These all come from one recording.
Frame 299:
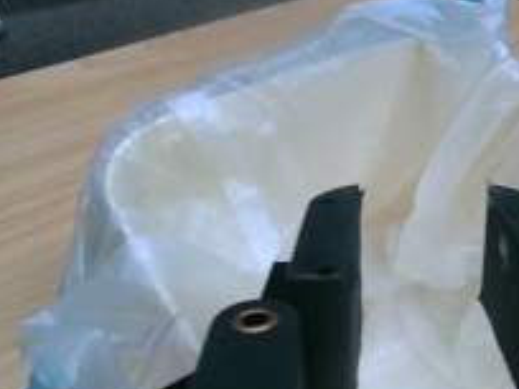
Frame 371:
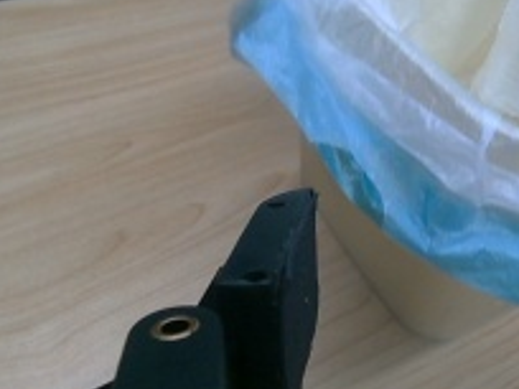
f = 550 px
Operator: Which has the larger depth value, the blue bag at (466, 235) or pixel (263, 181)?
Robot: pixel (263, 181)
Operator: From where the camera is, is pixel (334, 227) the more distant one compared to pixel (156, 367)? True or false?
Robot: True
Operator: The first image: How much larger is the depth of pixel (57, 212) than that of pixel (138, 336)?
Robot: Pixel (57, 212) is 20.1 centimetres farther back.
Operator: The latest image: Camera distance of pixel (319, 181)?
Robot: I'd say 29.0 centimetres.
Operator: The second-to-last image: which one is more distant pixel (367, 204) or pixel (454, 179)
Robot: That would be pixel (367, 204).
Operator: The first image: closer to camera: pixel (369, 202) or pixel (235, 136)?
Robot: The closer one is pixel (235, 136).
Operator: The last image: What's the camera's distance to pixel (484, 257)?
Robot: Estimated at 14.8 centimetres.
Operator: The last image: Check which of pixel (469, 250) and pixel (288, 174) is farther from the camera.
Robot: Pixel (288, 174) is further.
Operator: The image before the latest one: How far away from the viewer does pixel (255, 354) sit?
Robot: I'd say 6.5 centimetres.
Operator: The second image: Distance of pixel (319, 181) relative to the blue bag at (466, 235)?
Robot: They're about 14.4 centimetres apart.
